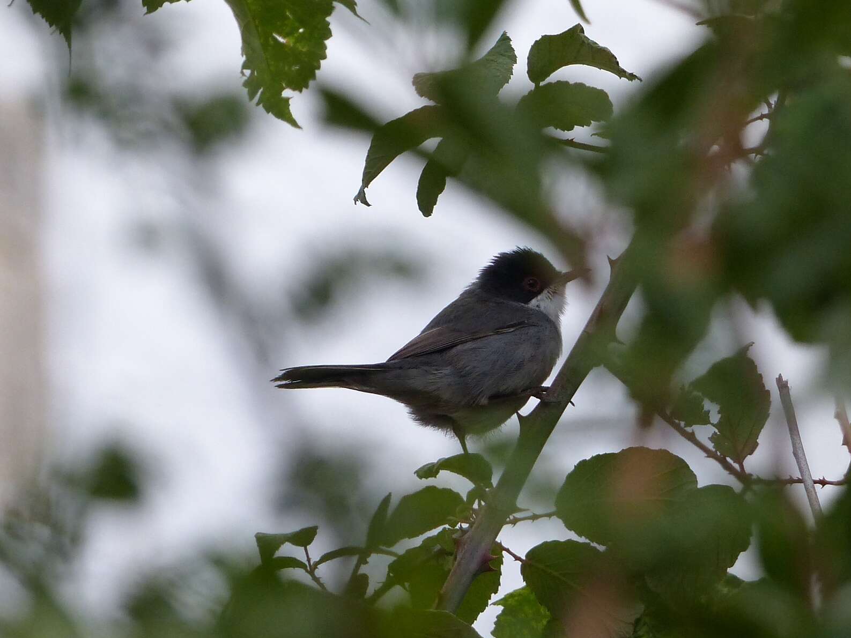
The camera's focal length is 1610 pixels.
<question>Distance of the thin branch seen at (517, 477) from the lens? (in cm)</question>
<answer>63.5 cm</answer>
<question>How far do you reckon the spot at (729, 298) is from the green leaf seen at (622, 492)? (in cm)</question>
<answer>8.5 cm</answer>
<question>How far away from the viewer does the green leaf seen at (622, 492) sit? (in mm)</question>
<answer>603 mm</answer>
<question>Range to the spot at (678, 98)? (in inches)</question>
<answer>22.9 in</answer>
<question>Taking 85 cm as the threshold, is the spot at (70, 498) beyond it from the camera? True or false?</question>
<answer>False</answer>
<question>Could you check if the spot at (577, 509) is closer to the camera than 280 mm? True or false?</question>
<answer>False</answer>
